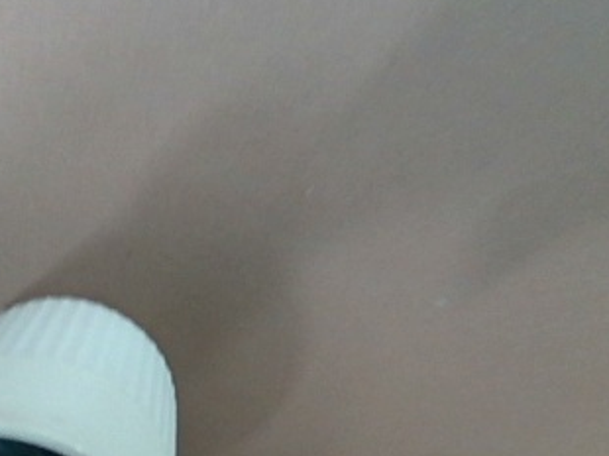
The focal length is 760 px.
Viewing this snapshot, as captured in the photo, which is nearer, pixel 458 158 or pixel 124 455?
pixel 124 455

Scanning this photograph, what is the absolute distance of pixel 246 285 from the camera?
24.5 centimetres

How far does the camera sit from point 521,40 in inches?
9.49

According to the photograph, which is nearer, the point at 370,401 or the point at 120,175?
the point at 120,175

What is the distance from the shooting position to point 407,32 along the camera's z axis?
236mm

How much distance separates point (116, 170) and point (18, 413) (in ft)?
0.303

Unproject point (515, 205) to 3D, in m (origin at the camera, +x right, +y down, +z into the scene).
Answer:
(0.066, -0.007, 0.253)

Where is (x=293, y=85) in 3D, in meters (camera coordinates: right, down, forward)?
(-0.004, -0.043, 0.235)

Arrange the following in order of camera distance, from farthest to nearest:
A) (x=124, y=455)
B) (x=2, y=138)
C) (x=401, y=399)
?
(x=401, y=399) > (x=2, y=138) > (x=124, y=455)

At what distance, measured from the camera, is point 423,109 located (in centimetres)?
24.2

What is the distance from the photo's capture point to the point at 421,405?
10.40 inches

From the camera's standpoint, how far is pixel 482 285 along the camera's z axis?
258mm

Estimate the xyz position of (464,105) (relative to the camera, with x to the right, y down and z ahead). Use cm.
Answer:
(4.8, -3.7, 24.3)

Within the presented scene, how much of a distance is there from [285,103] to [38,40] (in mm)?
77

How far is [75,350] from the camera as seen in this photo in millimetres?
196

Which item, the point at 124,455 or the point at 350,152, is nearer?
the point at 124,455

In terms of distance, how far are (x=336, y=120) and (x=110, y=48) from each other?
2.83 inches

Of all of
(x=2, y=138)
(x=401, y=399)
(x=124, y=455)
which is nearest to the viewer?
(x=124, y=455)

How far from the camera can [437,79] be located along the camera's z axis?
0.241 m

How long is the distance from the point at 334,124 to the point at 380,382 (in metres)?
0.088

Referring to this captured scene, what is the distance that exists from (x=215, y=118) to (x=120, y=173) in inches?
1.32

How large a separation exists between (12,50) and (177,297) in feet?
0.298

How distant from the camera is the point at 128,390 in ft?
0.635
